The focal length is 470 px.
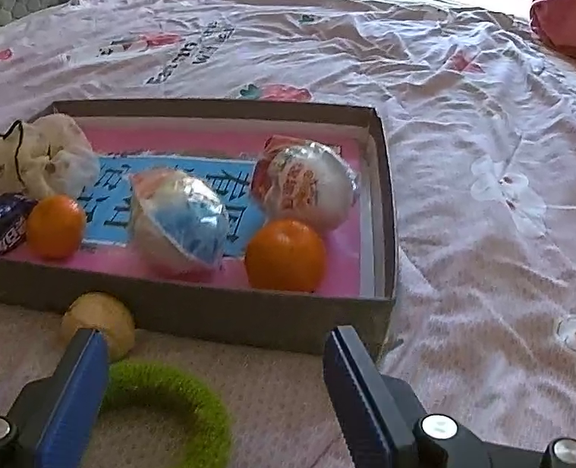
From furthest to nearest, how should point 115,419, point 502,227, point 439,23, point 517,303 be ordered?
point 439,23, point 502,227, point 517,303, point 115,419

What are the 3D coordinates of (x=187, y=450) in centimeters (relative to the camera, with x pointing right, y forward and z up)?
(-3.4, 15.1, -7.8)

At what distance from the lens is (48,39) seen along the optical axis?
627mm

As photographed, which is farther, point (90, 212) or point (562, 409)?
point (90, 212)

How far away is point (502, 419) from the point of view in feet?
0.589

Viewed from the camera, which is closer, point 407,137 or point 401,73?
point 407,137

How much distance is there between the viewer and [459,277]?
0.833ft

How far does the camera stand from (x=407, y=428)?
80 mm

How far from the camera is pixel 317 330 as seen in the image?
205 millimetres

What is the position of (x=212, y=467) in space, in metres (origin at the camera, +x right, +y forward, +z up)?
(-0.024, 0.144, -0.080)

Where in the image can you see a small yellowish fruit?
(99, 320)

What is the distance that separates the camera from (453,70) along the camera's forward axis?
53.0 centimetres

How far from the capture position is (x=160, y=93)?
18.97 inches

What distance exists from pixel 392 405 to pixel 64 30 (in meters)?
0.789

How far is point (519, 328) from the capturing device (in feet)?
0.739

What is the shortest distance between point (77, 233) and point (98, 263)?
2.2 cm

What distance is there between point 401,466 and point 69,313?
169 mm

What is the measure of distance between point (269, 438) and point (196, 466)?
1.48 inches

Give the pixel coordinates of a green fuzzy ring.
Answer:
(159, 452)
